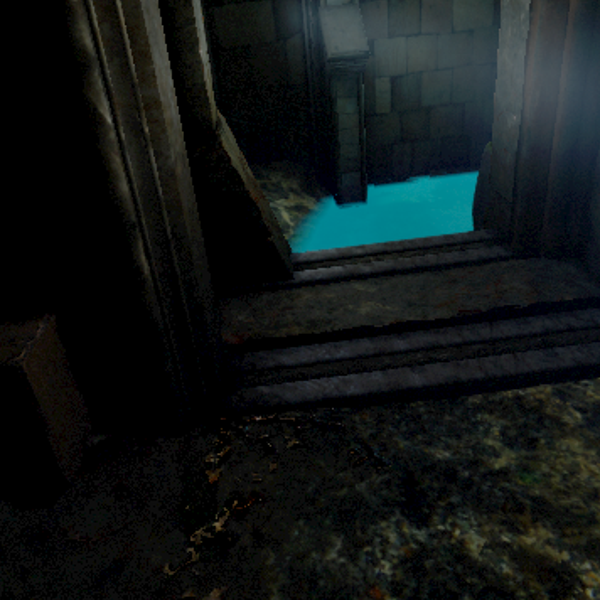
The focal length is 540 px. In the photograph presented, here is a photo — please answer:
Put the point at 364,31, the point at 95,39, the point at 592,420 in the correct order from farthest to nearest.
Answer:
the point at 364,31 → the point at 592,420 → the point at 95,39

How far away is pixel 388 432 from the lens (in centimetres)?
269

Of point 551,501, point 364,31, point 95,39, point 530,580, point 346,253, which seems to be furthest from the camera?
point 364,31

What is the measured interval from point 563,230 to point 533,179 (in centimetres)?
41

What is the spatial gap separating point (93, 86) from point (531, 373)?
8.13ft

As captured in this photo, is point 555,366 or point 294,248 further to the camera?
point 294,248

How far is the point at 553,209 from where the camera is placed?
3679mm

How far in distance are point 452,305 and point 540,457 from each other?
117 centimetres

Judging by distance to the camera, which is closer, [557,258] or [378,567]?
[378,567]

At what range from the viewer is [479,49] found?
1000 cm

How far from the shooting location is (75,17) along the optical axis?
1757 mm

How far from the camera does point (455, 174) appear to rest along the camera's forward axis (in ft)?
36.8

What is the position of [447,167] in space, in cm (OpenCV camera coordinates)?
(305, -278, 1111)

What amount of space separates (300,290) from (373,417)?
1.26m

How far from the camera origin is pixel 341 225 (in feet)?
32.3

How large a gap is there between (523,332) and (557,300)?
1.39 ft

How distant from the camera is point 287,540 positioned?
220cm

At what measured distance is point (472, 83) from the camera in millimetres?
10304

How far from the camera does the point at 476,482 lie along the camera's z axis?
238 cm

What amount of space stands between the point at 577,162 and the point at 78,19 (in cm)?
312

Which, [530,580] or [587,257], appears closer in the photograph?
[530,580]

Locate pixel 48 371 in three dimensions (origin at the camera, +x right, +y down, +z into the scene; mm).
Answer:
(-1004, 279, 2148)

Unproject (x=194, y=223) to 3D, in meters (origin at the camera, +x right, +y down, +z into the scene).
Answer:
(-0.52, -0.39, 2.65)
